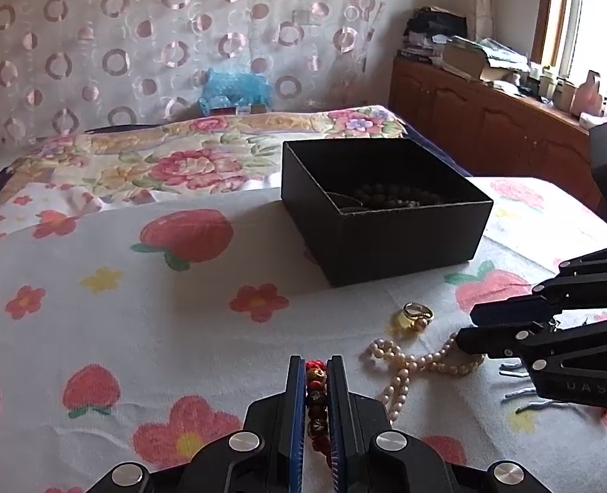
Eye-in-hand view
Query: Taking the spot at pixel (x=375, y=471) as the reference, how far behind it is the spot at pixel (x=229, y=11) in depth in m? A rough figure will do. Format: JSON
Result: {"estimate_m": 1.6}
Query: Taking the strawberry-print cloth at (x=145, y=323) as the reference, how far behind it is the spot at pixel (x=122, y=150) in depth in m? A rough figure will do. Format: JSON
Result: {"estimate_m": 0.9}
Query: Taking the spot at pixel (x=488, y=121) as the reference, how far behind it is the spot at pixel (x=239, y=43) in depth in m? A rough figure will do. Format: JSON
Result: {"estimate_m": 0.3}
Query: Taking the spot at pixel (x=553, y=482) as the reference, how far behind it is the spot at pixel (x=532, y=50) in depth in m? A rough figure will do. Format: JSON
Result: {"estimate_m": 1.4}
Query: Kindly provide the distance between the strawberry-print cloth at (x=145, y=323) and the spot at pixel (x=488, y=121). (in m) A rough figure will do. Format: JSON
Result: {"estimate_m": 1.7}
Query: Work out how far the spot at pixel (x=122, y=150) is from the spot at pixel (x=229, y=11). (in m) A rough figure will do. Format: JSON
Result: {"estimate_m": 1.1}
